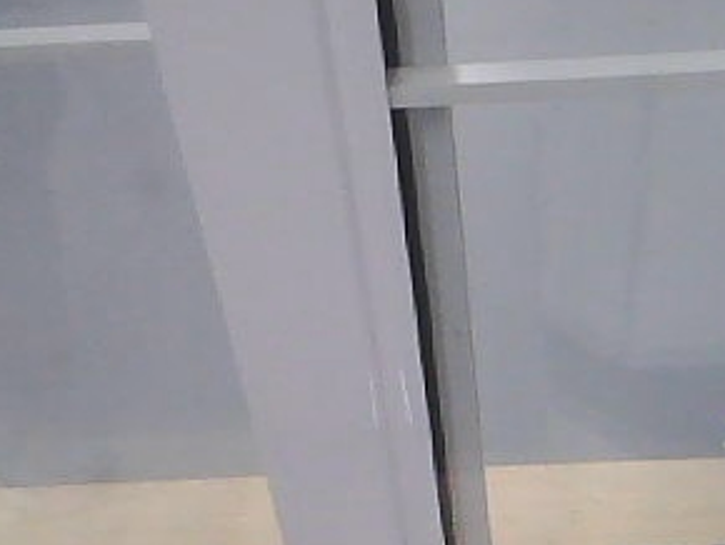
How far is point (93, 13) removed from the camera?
459 millimetres

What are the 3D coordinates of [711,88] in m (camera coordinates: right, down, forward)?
(0.121, -0.064, 0.422)

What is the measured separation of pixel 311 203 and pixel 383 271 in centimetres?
4.0

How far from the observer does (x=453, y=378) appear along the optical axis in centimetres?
53.4

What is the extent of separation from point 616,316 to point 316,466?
0.480 feet

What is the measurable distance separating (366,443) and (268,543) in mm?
134

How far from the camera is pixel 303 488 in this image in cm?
55.1

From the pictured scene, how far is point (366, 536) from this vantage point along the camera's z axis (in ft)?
1.864

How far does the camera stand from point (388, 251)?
46.4 centimetres

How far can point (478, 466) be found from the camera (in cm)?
56.9

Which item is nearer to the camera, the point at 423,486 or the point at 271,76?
the point at 271,76

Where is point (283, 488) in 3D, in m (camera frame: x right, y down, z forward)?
(-0.035, 0.096, 0.553)

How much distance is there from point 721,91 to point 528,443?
0.201m

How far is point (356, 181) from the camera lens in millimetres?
447

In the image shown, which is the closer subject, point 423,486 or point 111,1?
point 111,1

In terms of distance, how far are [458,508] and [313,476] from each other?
3.26 inches

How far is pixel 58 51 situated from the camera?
47.1cm

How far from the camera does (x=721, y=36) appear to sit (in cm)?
41.9

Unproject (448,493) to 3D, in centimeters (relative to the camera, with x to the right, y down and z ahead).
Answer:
(4.1, 10.4, 58.0)

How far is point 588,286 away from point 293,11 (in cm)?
16.9
